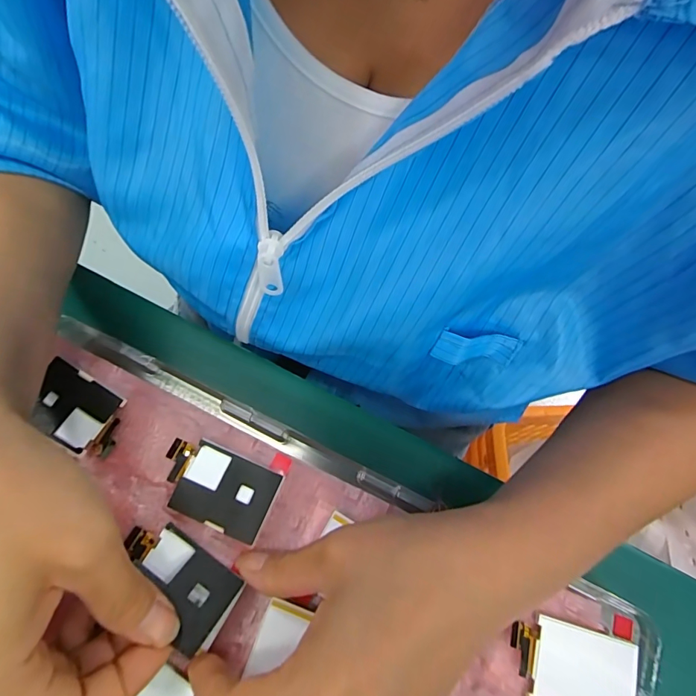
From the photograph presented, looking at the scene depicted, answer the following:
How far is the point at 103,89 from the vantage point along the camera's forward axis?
0.542ft

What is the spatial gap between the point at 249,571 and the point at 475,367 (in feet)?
0.493

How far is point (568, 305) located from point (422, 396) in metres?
0.098

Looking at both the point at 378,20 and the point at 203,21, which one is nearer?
the point at 203,21

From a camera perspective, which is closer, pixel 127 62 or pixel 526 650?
pixel 127 62

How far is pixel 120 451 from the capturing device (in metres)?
0.215

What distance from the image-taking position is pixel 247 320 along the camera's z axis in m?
0.222

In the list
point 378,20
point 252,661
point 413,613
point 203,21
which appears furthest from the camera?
point 252,661

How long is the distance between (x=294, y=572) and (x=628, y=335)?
176 millimetres

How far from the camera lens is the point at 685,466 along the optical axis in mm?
186

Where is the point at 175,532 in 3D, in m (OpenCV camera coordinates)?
(-0.081, 0.087, 0.202)

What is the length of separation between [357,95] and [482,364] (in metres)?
0.142

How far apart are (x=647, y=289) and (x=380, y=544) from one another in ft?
0.472

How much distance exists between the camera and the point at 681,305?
16.1cm

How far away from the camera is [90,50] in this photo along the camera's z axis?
15.6cm

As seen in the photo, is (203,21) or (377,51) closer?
(203,21)

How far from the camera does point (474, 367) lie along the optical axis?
0.233 m

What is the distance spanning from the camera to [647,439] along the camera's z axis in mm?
197

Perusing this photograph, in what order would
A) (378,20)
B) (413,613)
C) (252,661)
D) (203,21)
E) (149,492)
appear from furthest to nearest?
(149,492)
(252,661)
(378,20)
(413,613)
(203,21)

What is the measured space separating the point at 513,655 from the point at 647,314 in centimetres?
15.3

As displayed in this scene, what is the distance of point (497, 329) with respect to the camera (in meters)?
0.211

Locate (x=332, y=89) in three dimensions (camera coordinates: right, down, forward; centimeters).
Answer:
(-0.6, -9.6, 16.0)

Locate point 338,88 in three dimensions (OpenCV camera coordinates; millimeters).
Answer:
(-3, -96, 159)
